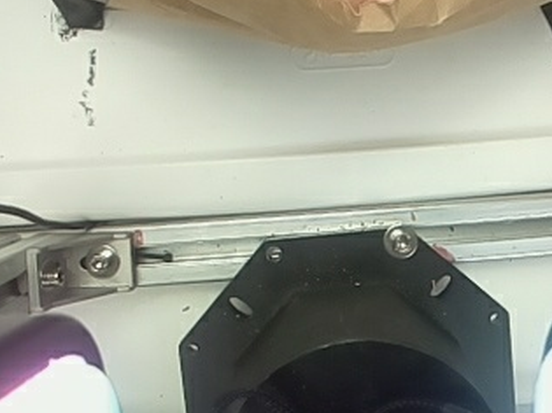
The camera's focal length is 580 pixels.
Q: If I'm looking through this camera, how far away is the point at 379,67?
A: 27.6 centimetres
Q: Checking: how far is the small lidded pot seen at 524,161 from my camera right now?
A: I can't spot any small lidded pot.
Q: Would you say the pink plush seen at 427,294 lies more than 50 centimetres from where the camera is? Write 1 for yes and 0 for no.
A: I can't find the pink plush in this picture.
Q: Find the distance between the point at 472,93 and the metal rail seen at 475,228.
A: 6.6 centimetres
